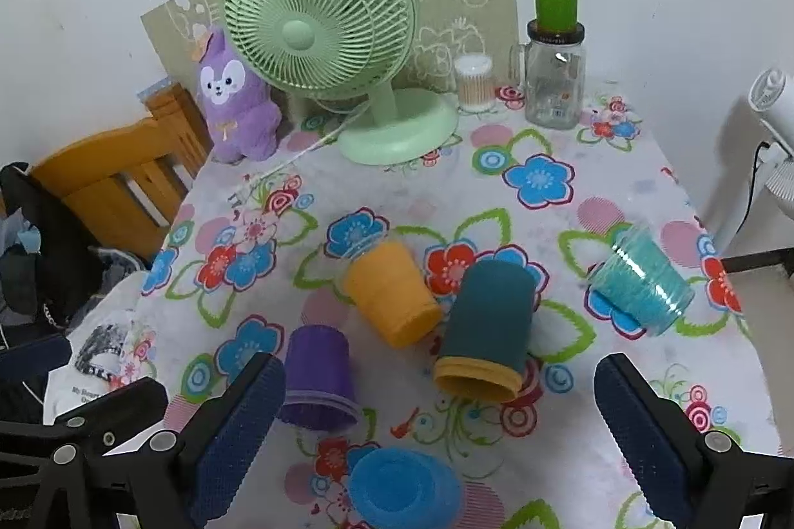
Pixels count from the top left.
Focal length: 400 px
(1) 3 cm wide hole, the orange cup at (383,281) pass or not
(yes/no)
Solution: No.
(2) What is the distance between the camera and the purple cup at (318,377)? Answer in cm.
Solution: Around 27.0 cm.
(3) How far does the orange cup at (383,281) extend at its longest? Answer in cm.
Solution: Around 8.7 cm.
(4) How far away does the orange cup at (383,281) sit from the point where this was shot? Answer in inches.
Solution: Around 12.6 in.
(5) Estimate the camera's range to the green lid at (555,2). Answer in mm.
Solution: Around 382 mm.
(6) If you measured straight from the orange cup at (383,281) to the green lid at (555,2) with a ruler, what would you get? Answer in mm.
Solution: Around 365 mm.
